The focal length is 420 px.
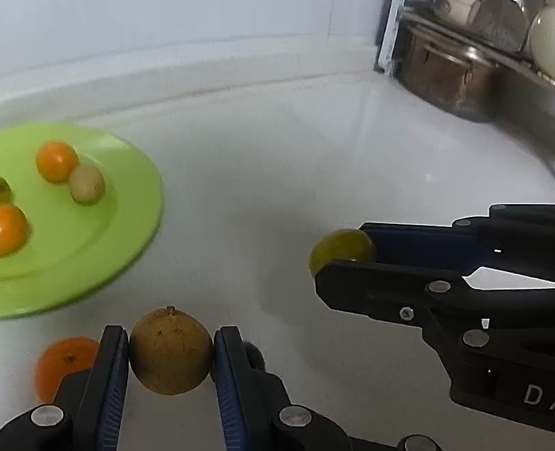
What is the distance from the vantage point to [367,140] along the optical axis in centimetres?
46.4

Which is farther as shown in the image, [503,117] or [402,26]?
[503,117]

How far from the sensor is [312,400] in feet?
0.685

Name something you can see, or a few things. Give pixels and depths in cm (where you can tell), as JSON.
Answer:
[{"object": "large orange", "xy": [67, 364]}, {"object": "green plate", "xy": [101, 247], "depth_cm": 24.2}, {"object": "brown round fruit", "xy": [170, 359], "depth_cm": 10.7}]

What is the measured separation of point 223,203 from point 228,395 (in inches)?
9.28

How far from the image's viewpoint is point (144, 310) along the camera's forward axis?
228 millimetres

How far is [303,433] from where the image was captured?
0.250 feet

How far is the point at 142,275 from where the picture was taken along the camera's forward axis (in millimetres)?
248

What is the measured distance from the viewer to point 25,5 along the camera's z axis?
0.940ft

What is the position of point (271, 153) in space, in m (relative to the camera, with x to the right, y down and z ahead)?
(-0.005, -0.068, 0.394)

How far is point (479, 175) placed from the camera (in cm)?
47.1

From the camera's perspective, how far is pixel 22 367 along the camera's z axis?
0.179 m

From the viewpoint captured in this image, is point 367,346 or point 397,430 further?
point 367,346

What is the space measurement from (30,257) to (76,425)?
0.198 meters

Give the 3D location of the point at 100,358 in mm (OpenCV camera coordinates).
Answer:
(-44, 34, 95)

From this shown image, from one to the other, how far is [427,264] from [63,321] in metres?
0.190

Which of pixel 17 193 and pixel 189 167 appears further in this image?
pixel 189 167

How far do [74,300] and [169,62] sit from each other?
0.998 ft
